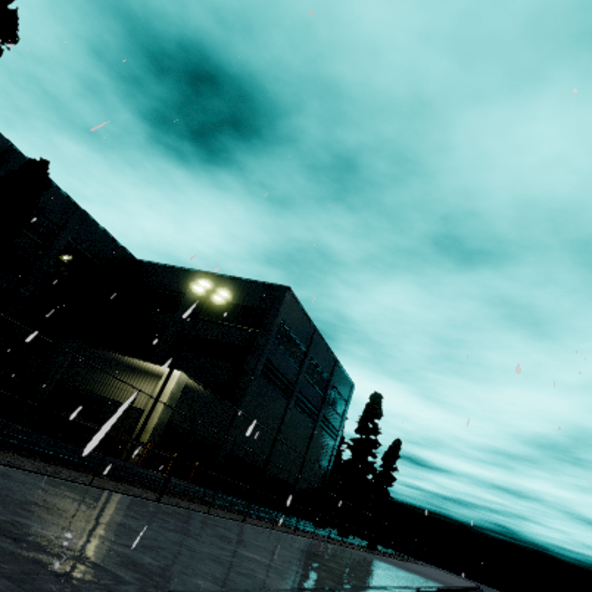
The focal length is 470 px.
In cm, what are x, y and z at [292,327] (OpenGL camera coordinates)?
(-14, -253, -4078)

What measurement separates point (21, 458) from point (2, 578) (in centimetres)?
791

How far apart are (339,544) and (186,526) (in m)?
21.7

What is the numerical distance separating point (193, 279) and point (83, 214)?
10189 mm

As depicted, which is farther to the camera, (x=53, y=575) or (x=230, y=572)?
(x=230, y=572)

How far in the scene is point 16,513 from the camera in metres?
5.28

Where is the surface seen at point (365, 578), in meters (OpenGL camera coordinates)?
(1.82, -6.92, -12.66)

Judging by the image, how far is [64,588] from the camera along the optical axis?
350 cm

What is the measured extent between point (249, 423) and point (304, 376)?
9008 mm

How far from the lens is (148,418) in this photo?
25802 mm

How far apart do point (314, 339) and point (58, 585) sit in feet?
137

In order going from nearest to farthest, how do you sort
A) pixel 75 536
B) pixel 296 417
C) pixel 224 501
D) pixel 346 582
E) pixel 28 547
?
pixel 28 547 < pixel 75 536 < pixel 346 582 < pixel 224 501 < pixel 296 417

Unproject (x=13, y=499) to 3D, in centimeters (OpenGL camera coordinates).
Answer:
(-310, -222, -591)

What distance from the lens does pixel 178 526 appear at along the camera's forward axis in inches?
357

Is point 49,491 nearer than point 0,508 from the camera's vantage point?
No

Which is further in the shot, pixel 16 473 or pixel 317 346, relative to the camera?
pixel 317 346

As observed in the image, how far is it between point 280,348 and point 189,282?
1011cm

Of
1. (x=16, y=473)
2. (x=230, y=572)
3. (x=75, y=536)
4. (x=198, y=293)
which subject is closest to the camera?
(x=75, y=536)

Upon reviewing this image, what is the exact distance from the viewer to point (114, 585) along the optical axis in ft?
13.1

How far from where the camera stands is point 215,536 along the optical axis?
957 centimetres

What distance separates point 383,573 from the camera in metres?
16.8

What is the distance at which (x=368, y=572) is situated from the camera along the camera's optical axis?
1504 cm

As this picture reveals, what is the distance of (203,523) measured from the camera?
36.9ft
